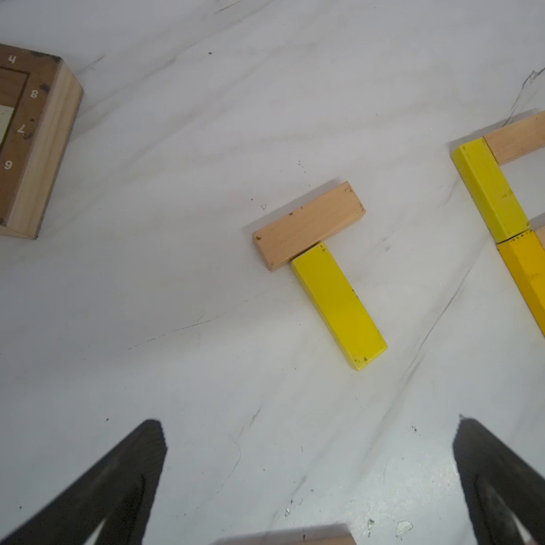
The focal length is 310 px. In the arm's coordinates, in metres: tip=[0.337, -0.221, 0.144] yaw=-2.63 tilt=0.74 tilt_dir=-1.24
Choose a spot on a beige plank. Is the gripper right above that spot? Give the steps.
Beige plank: pixel (308, 226)
Going straight down, the gripper lands at: (282, 390)
Error right in the image ≈ 0.017 m
Error up in the image ≈ 0.112 m
Image right, in the arm's axes = (cos(yaw), sin(yaw)) = (cos(-2.63), sin(-2.63)) = (-0.872, -0.490)
Image up, in the arm's axes = (-sin(yaw), cos(yaw)) = (0.490, -0.872)
Move = error right * image right + error up * image up = 0.017 * (-0.872, -0.490) + 0.112 * (0.490, -0.872) = (0.040, -0.106) m
New position = tip + move = (0.337, -0.221) + (0.040, -0.106) = (0.377, -0.327) m
Length of the move = sqrt(0.040^2 + (-0.106)^2) = 0.113 m
Lined up (within 0.02 m)? 0.113 >= 0.02, so no
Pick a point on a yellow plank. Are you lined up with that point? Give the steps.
Yellow plank: pixel (339, 307)
Going straight down, the gripper lands at: (282, 390)
Error right in the image ≈ 0.040 m
Error up in the image ≈ 0.055 m
Image right, in the arm's axes = (cos(yaw), sin(yaw)) = (cos(-2.63), sin(-2.63)) = (-0.872, -0.490)
Image up, in the arm's axes = (-sin(yaw), cos(yaw)) = (0.490, -0.872)
Move = error right * image right + error up * image up = 0.040 * (-0.872, -0.490) + 0.055 * (0.490, -0.872) = (-0.008, -0.068) m
New position = tip + move = (0.337, -0.221) + (-0.008, -0.068) = (0.329, -0.289) m
Length of the move = sqrt((-0.008)^2 + (-0.068)^2) = 0.068 m
Lined up (within 0.02 m)? 0.068 >= 0.02, so no
